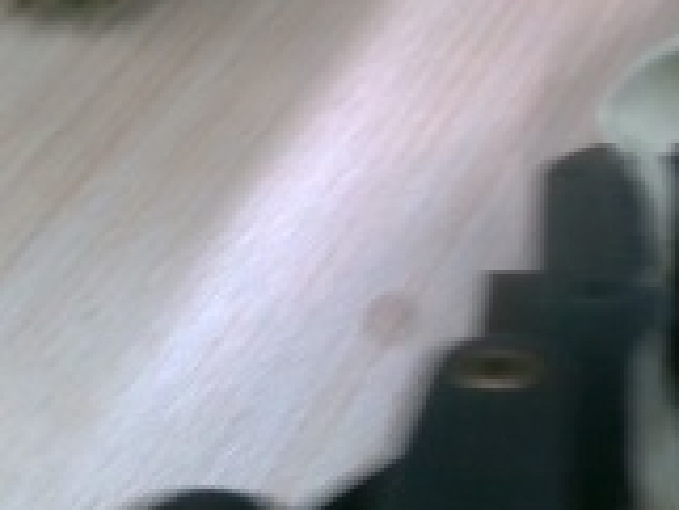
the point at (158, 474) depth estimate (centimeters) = 10.3
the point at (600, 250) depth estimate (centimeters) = 7.9
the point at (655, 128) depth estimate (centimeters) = 10.1
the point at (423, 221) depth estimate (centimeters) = 11.3
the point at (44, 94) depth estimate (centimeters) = 11.8
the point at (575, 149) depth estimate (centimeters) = 10.9
